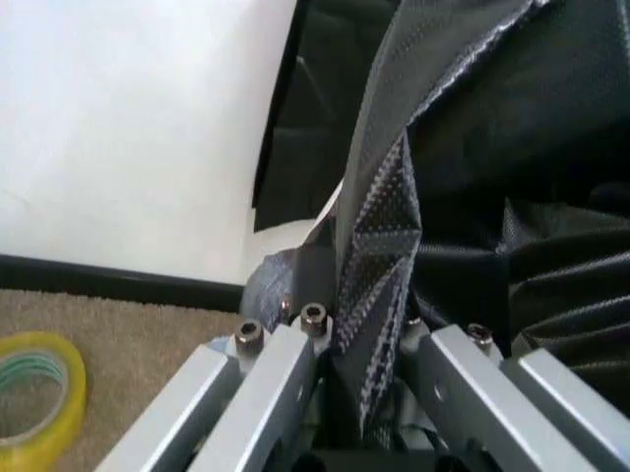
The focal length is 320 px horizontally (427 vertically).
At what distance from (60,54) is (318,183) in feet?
0.943

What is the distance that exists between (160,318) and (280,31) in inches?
15.28

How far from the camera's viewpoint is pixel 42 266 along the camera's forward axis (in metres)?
0.441

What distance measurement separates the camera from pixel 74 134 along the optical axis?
0.347 metres

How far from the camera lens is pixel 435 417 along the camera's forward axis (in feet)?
0.274

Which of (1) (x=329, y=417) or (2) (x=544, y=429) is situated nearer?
(2) (x=544, y=429)

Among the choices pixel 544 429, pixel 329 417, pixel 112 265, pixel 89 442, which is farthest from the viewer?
pixel 112 265

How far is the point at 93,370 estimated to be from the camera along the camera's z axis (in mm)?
443

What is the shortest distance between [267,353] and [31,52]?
1.205ft

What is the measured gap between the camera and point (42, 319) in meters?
0.447

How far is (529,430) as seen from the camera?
60 millimetres

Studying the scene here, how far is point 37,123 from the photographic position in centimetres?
33.3

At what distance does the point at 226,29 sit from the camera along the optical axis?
32.1 centimetres

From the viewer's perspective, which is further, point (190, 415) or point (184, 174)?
point (184, 174)

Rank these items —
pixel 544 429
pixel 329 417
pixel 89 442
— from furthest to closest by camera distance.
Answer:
pixel 89 442 → pixel 329 417 → pixel 544 429

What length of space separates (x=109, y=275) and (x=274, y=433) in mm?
503

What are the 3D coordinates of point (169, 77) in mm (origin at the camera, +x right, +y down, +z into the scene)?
(-151, -129, 334)

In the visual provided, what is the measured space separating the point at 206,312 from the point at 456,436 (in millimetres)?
536

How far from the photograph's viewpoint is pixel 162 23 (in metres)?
0.306

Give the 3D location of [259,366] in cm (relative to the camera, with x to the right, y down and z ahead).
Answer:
(-1.3, 2.3, 7.6)

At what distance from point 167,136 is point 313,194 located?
0.610ft

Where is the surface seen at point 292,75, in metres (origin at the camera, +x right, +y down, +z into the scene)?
(-0.020, -0.122, 0.315)
